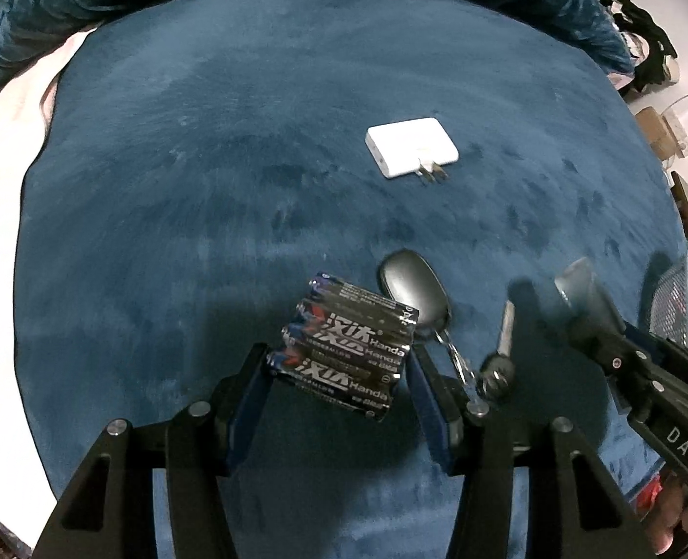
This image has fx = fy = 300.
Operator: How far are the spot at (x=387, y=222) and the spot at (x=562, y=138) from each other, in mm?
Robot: Roughly 266mm in a straight line.
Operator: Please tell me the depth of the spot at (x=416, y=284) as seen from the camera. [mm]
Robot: I'd say 174mm.
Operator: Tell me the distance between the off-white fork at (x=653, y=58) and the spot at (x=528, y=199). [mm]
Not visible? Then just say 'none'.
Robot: none
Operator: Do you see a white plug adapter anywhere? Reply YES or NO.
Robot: YES
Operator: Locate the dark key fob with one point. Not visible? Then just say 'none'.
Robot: (x=415, y=287)
